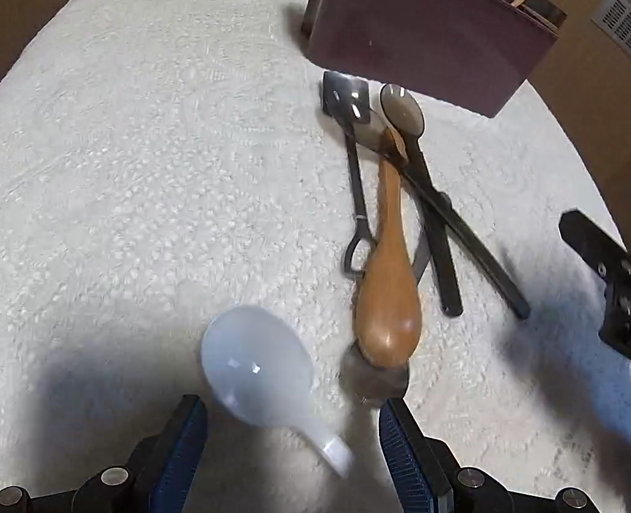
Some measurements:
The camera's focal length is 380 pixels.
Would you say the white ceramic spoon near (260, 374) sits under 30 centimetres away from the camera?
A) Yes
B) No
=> A) Yes
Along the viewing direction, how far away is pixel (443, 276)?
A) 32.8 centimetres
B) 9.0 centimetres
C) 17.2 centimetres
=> C) 17.2 centimetres
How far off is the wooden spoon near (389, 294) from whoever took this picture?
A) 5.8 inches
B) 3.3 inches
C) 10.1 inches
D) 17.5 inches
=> A) 5.8 inches
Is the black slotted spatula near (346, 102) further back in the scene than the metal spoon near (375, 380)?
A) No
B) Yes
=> B) Yes
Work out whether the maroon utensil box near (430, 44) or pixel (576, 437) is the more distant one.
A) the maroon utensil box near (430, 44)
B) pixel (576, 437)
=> A) the maroon utensil box near (430, 44)
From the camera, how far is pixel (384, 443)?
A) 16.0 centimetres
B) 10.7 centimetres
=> B) 10.7 centimetres
